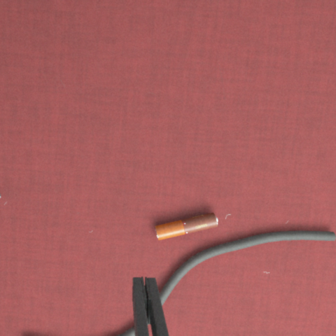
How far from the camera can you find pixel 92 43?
0.718ft

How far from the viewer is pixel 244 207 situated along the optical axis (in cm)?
24.9

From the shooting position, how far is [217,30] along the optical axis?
22.9 centimetres

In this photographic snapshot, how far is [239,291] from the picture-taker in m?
0.258

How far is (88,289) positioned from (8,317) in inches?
2.68

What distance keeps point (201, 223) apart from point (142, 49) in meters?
0.129

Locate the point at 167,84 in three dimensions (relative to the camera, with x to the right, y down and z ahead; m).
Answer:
(-0.001, -0.059, 0.230)

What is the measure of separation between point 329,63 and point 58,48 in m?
0.189

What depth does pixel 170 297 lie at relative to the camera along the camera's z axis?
0.827 ft

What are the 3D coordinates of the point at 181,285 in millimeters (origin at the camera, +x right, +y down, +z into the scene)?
(9, 90, 252)

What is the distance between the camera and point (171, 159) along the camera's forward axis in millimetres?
237

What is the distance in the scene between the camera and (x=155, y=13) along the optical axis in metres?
0.222

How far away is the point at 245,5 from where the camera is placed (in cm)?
22.9

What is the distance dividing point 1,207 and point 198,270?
157 millimetres
